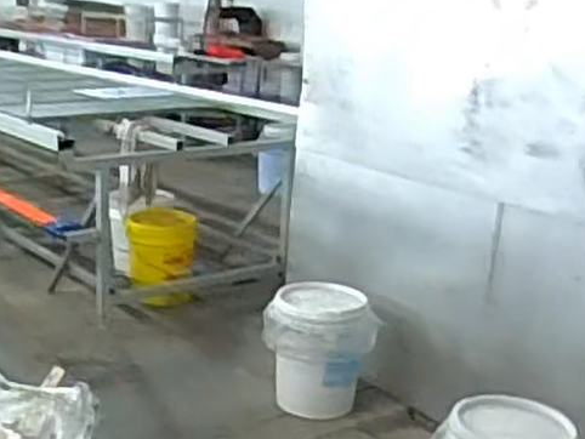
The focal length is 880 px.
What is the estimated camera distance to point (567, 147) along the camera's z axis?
7.406ft

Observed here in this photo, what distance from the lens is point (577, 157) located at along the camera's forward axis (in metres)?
2.254

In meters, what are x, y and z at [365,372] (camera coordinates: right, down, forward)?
(0.236, 0.501, 2.858)

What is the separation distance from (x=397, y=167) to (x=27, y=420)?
6.654 feet

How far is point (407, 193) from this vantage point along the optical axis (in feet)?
9.554

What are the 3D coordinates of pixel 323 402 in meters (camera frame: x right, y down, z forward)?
(0.101, 0.608, 2.901)

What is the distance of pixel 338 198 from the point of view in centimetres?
297.8

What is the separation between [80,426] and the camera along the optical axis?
101.0 cm

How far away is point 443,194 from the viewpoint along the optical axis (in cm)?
281.7

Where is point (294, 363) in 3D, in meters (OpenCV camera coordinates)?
(0.004, 0.465, 2.815)

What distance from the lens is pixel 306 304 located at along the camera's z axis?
2780 mm

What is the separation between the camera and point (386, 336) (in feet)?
8.903

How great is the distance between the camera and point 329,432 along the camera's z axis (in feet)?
9.112
